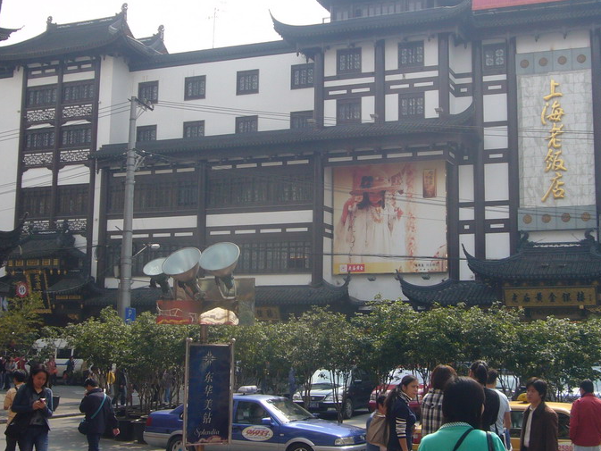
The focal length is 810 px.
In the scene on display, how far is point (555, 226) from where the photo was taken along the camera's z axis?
33597 millimetres

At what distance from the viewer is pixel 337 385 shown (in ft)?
66.8

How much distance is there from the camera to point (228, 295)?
2332 cm

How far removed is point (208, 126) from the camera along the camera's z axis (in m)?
41.9

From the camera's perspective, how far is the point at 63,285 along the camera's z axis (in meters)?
40.5

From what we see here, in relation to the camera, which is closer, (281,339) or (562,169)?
(281,339)

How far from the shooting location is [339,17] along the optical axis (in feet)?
131

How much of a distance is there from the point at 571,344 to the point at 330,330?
18.0ft

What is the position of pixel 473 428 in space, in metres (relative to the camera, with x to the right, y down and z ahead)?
(0.96, 1.13, 4.47)

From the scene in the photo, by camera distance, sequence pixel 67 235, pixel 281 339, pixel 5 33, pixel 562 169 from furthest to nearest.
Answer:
pixel 67 235, pixel 562 169, pixel 5 33, pixel 281 339

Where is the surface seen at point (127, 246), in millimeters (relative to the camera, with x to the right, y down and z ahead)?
(-5438, 644, 25797)

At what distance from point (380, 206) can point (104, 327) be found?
17.3 metres

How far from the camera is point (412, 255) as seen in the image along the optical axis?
3553 cm

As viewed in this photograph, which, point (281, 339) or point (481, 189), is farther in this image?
point (481, 189)

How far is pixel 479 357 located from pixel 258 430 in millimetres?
5350

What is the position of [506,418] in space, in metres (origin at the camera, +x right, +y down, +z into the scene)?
(2.67, 2.50, 10.38)

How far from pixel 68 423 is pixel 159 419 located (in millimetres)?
8975

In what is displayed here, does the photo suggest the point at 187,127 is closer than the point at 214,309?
No

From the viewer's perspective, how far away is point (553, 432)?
8.46 m

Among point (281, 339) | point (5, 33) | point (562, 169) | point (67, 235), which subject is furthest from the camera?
point (67, 235)

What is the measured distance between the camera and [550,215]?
111 ft

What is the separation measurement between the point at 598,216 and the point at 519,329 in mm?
17153

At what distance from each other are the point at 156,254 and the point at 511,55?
19323 mm
